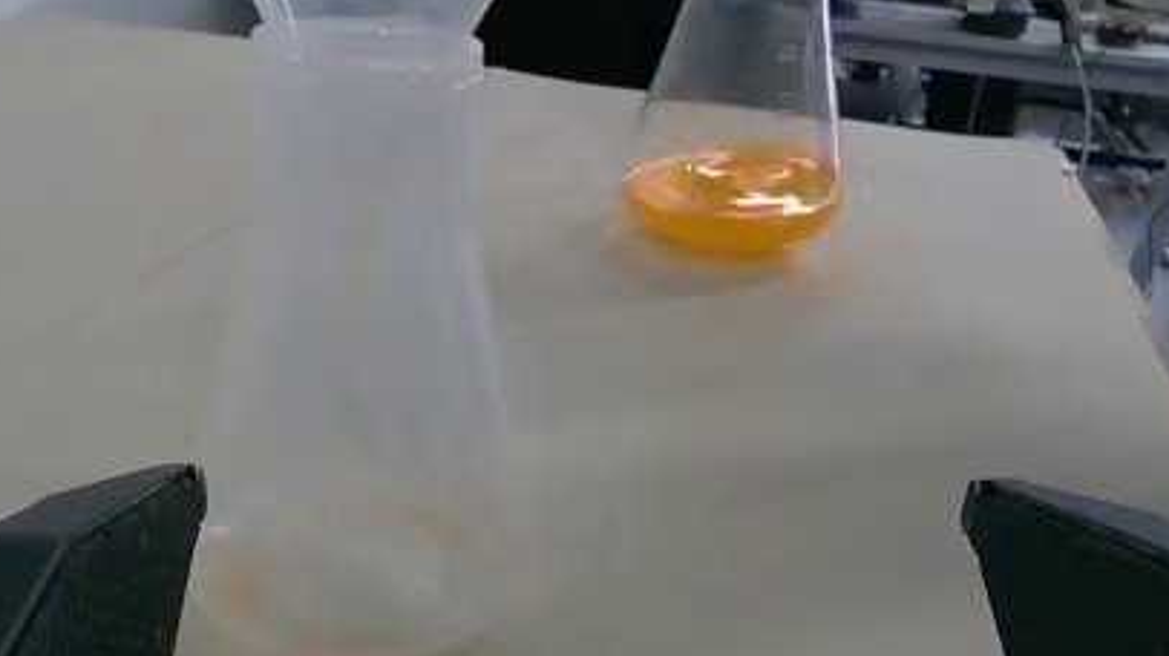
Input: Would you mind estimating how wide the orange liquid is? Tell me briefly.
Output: The width across the orange liquid works out to 4.2 centimetres.
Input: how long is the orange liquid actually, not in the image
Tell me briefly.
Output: At full length, the orange liquid measures close to 8.2 centimetres.
